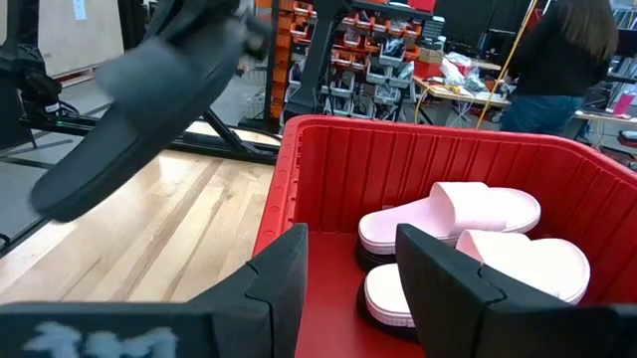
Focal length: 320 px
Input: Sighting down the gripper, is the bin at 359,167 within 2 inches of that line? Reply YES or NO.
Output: NO
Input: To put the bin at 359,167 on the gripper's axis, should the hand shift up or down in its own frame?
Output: down
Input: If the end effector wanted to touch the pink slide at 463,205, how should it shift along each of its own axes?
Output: 19 centimetres right, then 14 centimetres down, then 31 centimetres forward
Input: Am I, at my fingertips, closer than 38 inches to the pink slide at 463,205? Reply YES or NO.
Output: YES
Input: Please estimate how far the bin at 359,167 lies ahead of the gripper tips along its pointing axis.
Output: 40 centimetres
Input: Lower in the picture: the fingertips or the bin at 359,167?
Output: the fingertips
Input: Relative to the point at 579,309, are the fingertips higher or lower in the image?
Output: higher
